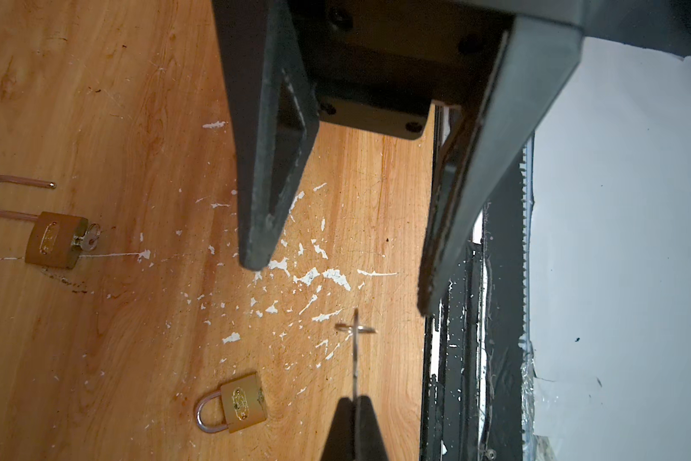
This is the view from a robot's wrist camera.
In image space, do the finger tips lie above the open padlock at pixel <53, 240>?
no

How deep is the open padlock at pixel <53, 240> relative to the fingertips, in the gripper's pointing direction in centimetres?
23.7

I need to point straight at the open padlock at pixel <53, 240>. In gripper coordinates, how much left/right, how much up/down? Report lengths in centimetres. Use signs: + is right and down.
-33.5, 5.2

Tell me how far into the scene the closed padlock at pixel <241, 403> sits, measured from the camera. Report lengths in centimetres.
31.2

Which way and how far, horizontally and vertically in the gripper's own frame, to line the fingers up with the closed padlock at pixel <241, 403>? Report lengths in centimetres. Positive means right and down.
-11.8, 19.3

